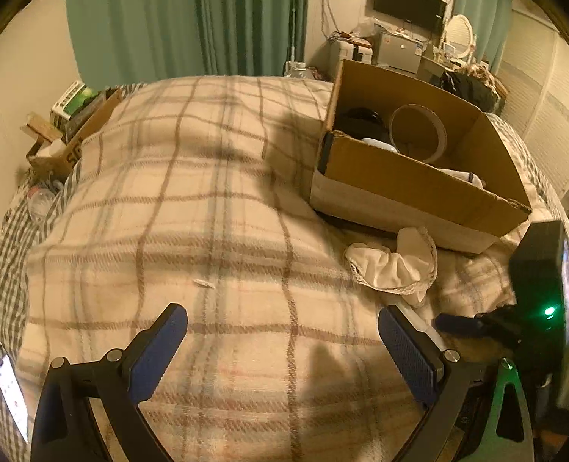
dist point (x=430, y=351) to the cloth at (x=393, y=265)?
11.4 centimetres
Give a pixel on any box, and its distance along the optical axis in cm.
(x=405, y=185), 15.7 centimetres
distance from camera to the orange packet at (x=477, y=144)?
not found
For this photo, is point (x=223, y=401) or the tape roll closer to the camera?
point (x=223, y=401)
